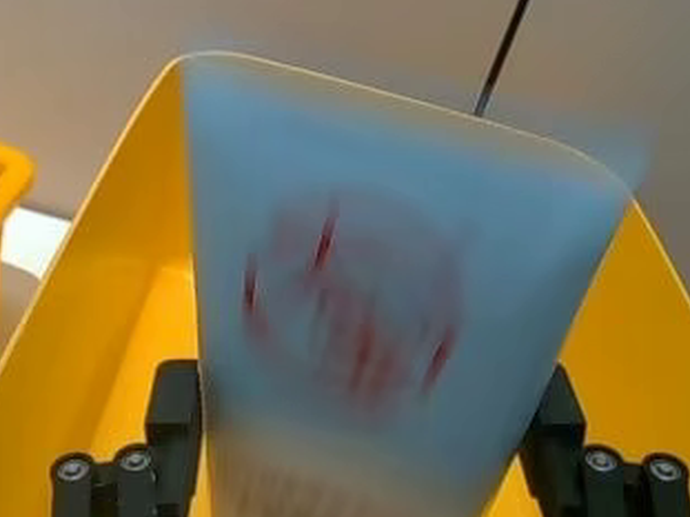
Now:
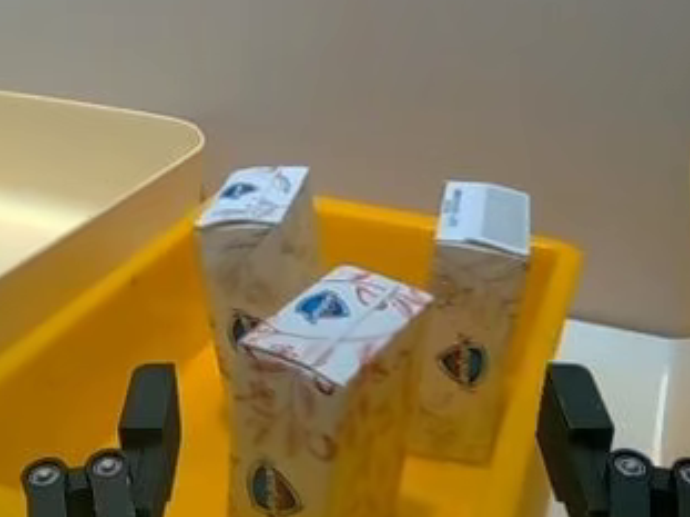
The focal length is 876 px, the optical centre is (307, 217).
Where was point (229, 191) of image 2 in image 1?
out of view
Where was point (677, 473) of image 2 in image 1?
on the gripper
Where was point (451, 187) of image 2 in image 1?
out of view
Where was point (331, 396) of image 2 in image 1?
out of view
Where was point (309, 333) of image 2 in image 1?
out of view
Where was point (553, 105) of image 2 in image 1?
out of view
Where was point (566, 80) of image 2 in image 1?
out of view
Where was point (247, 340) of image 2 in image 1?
out of view
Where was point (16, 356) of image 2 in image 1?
out of view
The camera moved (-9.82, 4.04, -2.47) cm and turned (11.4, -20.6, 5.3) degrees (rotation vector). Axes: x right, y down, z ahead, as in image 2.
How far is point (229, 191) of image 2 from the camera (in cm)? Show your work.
In image 1: out of view, so can't triangulate
Depth ≈ 35.2 cm
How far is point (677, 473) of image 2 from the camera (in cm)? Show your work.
In image 1: it moves with the camera, so can't triangulate
Depth ≈ 14.6 cm
